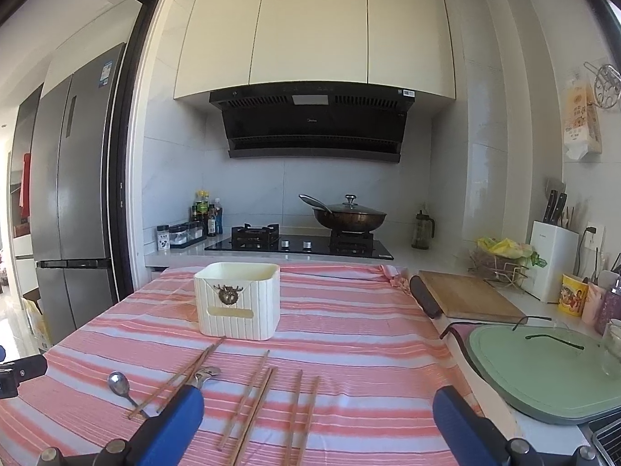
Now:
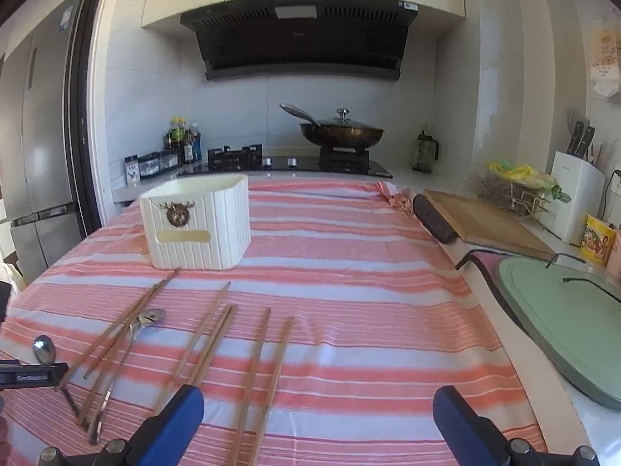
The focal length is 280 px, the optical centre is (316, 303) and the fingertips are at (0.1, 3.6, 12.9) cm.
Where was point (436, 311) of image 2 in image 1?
[423, 371]
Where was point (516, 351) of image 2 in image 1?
[481, 395]
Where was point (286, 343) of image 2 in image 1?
[315, 394]
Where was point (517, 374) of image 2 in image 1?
[482, 411]
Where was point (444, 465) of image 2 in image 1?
out of view
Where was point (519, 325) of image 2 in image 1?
[483, 378]
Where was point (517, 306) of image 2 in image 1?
[480, 365]
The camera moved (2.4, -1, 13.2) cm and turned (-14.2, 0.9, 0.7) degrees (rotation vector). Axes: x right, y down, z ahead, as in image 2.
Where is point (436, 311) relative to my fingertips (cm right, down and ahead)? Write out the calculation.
Match in image 1: (423, 371)
Lens distortion: too large to triangulate
Estimated depth: about 33.7 cm
Right of the camera: about 15.4 cm
Down from the camera: about 1.1 cm
From the fingertips = (right, down, depth) - fingertips = (15.4, 1.1, 33.7) - (0.1, 3.6, 12.9) = (15.3, -2.5, 20.8) cm
Would the fingertips close on that exact spot? no
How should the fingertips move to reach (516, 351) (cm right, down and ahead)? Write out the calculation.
Match in image 1: (481, 395)
Lens distortion: too large to triangulate
Estimated depth: about 24.0 cm
Right of the camera: about 21.4 cm
Down from the camera: about 5.2 cm
From the fingertips = (right, down, depth) - fingertips = (21.4, 5.2, 24.0) - (0.1, 3.6, 12.9) = (21.3, 1.6, 11.1) cm
Would the fingertips close on that exact spot? no
